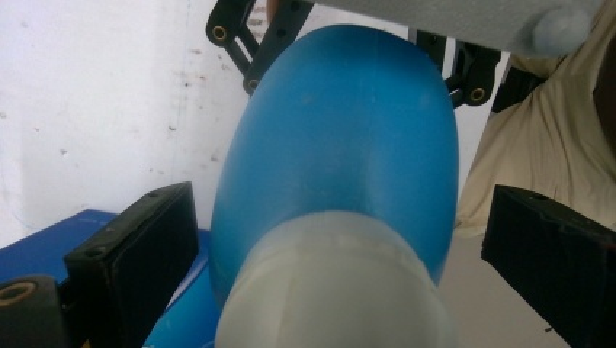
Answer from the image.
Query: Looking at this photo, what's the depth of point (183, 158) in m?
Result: 0.322
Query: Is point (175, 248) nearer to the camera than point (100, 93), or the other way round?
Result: point (175, 248)
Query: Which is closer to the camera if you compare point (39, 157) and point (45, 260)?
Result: point (45, 260)
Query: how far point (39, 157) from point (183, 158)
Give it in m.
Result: 0.149
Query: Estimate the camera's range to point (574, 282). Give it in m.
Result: 0.072
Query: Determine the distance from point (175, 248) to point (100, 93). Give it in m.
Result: 0.284
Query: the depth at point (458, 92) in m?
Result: 0.109
